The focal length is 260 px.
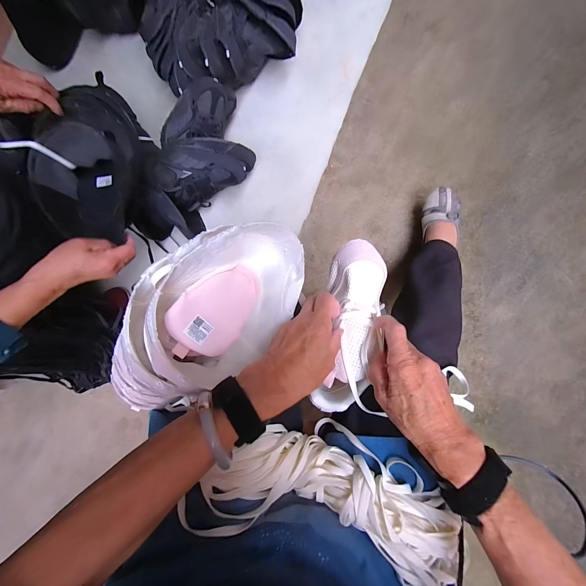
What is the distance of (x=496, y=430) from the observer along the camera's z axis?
645 millimetres

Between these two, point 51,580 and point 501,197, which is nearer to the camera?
point 51,580

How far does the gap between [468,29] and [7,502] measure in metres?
1.885

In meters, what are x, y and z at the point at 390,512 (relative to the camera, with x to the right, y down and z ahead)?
(0.102, 0.229, 0.276)

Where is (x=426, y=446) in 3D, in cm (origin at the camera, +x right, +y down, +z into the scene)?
(12.6, 14.5, 24.9)

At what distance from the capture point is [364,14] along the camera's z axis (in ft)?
2.510

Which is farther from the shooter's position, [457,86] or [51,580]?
[457,86]

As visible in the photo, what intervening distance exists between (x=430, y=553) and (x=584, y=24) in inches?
53.81

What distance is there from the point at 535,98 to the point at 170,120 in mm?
970

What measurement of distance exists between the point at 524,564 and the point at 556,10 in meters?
1.334

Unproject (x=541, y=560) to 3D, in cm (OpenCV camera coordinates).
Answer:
(18.9, 20.3, 20.0)

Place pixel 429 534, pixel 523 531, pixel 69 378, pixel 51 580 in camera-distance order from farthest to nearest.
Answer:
pixel 69 378
pixel 429 534
pixel 523 531
pixel 51 580

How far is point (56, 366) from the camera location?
59.4 cm

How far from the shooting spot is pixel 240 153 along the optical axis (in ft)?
2.070

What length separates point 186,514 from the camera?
0.294 metres

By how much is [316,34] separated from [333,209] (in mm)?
527

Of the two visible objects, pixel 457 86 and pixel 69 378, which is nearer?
pixel 69 378

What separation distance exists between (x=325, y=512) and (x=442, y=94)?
1.013 meters

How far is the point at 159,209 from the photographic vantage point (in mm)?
608

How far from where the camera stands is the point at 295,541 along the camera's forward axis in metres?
0.291

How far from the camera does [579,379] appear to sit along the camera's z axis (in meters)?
0.657

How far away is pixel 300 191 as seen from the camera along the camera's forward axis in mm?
723

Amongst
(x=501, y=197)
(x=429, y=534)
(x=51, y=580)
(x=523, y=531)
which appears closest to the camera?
(x=51, y=580)
